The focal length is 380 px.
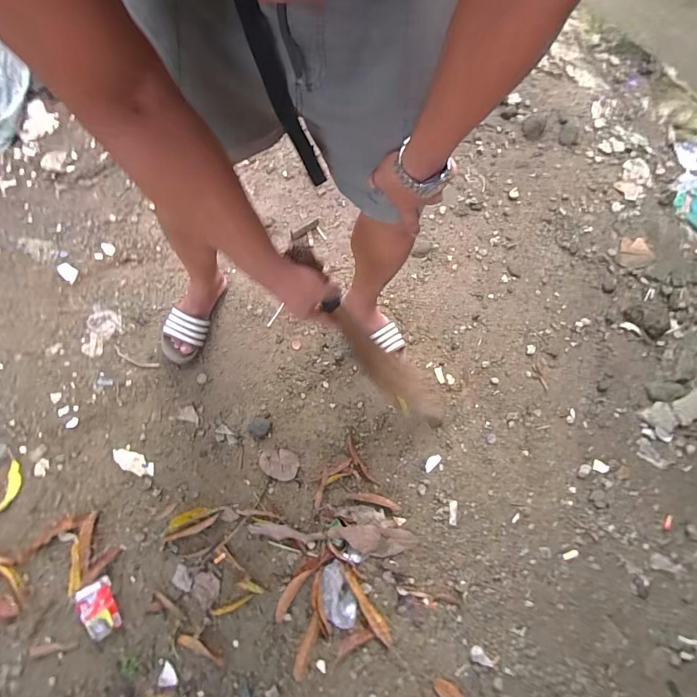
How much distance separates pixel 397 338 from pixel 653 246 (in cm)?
86.0

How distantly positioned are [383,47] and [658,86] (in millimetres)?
1637

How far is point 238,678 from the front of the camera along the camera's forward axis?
0.84 metres

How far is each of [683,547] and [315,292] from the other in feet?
3.44

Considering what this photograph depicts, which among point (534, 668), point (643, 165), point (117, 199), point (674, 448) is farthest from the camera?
point (643, 165)

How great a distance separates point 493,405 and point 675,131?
1.26 meters

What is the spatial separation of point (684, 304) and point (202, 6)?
4.410ft

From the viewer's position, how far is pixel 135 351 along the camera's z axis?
1021mm

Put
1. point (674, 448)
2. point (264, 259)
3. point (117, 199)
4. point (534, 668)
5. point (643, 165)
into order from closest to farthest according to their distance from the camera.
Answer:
point (264, 259), point (534, 668), point (674, 448), point (117, 199), point (643, 165)

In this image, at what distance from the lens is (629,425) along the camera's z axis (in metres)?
1.00

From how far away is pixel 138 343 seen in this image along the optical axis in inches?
40.39

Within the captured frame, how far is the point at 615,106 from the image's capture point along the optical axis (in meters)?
1.38

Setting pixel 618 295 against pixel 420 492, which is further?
pixel 618 295

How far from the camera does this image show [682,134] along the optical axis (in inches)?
53.71

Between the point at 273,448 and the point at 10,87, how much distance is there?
1329mm

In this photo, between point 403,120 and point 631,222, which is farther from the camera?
point 631,222

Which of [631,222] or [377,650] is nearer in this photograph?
[377,650]

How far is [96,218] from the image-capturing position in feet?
3.67

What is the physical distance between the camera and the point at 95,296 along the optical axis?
1.06 m

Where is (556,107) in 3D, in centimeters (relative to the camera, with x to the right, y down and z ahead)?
(74.6, -86.4, 137.9)

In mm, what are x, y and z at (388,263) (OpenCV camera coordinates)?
(82, -174, 787)

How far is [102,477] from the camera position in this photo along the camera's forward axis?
3.116 ft

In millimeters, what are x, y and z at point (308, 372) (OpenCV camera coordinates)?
(-105, 63, 1014)
